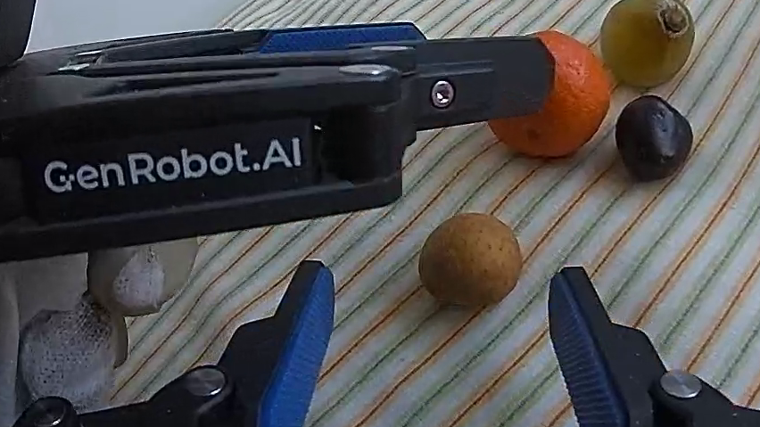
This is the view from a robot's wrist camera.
> If the white glove at (7, 317) and the brown fruit at (473, 261) were lined up directly in front of the lens without changing how far each is from it, which would be at least partly hidden, the brown fruit at (473, 261) or the white glove at (7, 317)?
the brown fruit
> Which would a lidar pulse from the camera bounce back from later: the brown fruit at (473, 261) or the white glove at (7, 317)?
the brown fruit
> Viewed from the camera, which direction does the white glove at (7, 317) move if it trades places with the brown fruit at (473, 261): left or right?
right
> If you sort the white glove at (7, 317) and the brown fruit at (473, 261) by x ascending, which is at index 0, the brown fruit at (473, 261) or the white glove at (7, 317)?
the white glove
